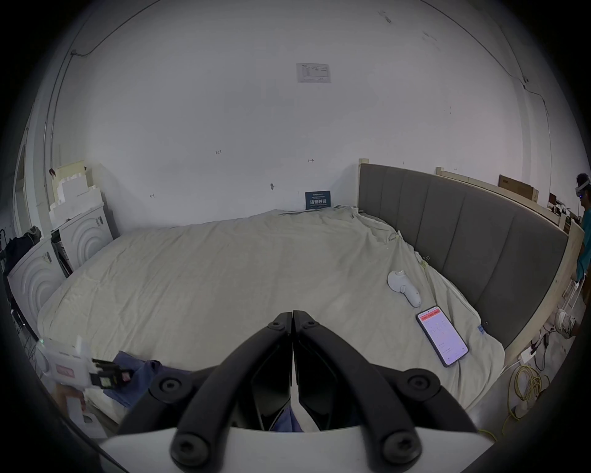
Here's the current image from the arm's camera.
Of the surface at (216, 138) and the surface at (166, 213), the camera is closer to the surface at (216, 138).
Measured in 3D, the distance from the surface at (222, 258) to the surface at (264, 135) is 817 millimeters.
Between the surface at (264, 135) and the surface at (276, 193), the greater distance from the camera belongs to the surface at (276, 193).
